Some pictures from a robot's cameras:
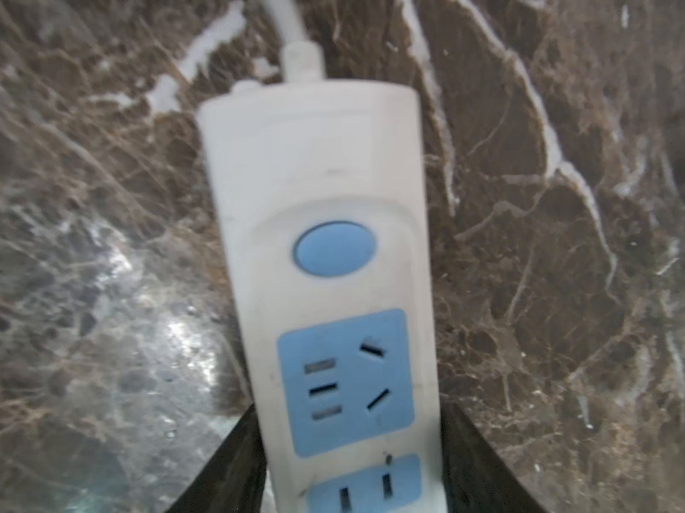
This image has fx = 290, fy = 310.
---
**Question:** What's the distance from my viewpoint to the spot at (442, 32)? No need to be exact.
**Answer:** It's roughly 9 cm from the lens.

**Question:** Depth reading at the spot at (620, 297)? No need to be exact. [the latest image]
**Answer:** Roughly 13 cm from the viewpoint.

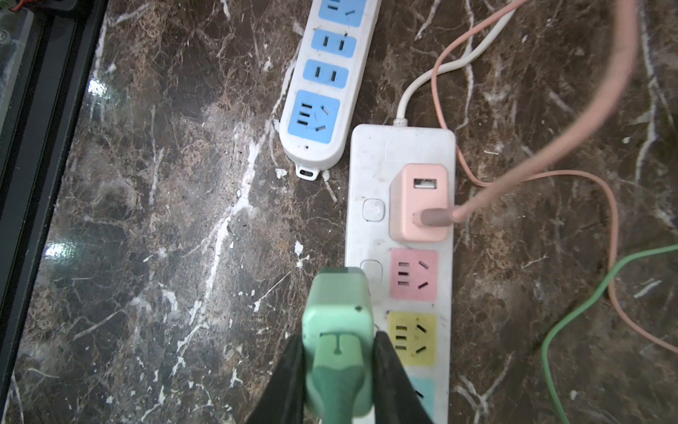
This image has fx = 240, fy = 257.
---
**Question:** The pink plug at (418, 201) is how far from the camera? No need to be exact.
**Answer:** 13 cm or so.

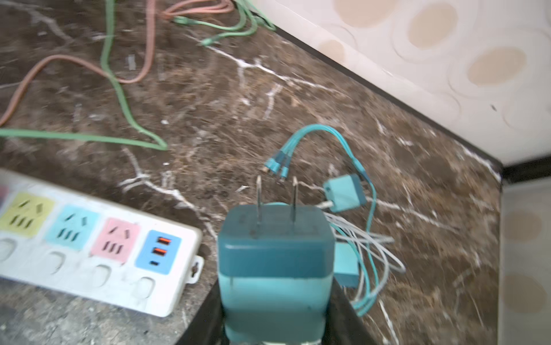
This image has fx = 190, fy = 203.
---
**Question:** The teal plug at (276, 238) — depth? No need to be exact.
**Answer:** 6 cm from the camera.

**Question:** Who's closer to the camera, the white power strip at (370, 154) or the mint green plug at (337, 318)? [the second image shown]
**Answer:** The mint green plug, by the look of it.

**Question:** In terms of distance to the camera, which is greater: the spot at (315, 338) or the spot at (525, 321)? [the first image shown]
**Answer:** The spot at (525, 321), I'd say.

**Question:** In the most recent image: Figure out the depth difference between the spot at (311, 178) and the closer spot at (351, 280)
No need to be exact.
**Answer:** Depth difference is 6 cm.

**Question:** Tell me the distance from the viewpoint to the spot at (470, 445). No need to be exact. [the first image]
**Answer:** 7 cm from the camera.

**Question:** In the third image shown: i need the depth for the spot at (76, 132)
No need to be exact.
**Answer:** Its depth is about 24 cm.

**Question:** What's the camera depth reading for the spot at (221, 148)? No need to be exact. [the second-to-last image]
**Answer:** The depth is 21 cm.

